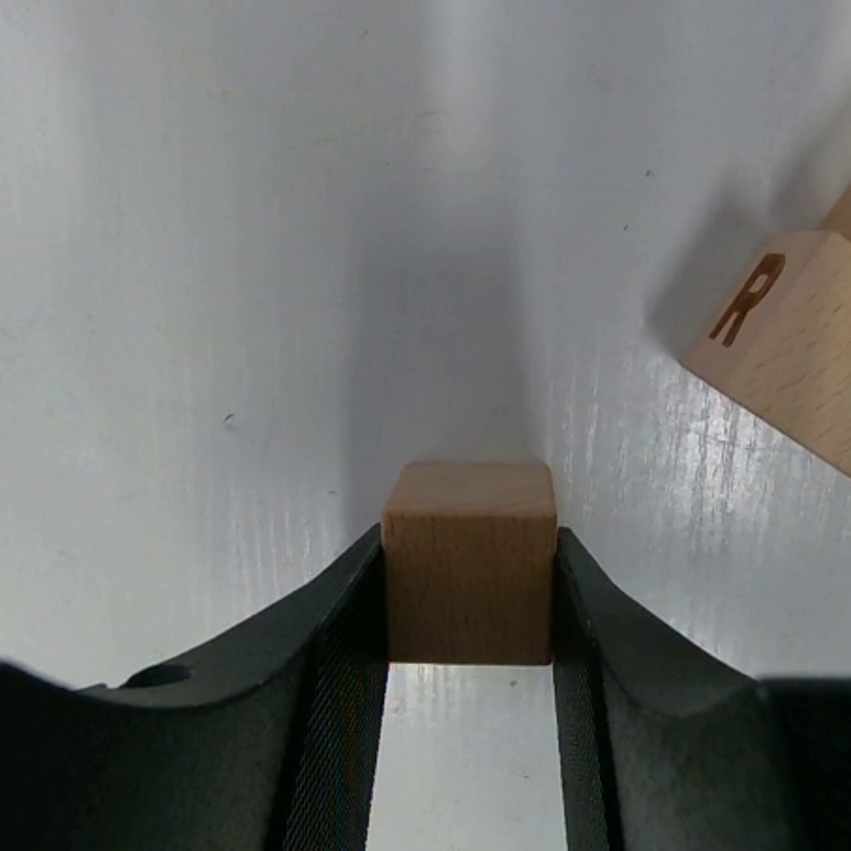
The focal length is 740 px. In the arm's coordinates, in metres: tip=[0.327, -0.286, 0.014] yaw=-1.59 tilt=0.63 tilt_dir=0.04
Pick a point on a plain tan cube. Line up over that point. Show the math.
Plain tan cube: pixel (465, 582)
Where the gripper would land: (472, 541)
Error right in the image: about 0.000 m
Error up in the image: about 0.000 m
Image right, in the arm's axes = (cos(yaw), sin(yaw)) = (cos(-1.59), sin(-1.59)) = (-0.019, -1.000)
Image up, in the arm's axes = (-sin(yaw), cos(yaw)) = (1.000, -0.019)
Move = error right * image right + error up * image up = 0.000 * (-0.019, -1.000) + 0.000 * (1.000, -0.019) = (0.000, 0.000) m
Goal = tip + move = (0.327, -0.286) + (0.000, 0.000) = (0.327, -0.286) m
Length of the move = sqrt(0.000^2 + 0.000^2) = 0.000 m
Already lined up (within 0.02 m)? 0.000 < 0.02, so yes
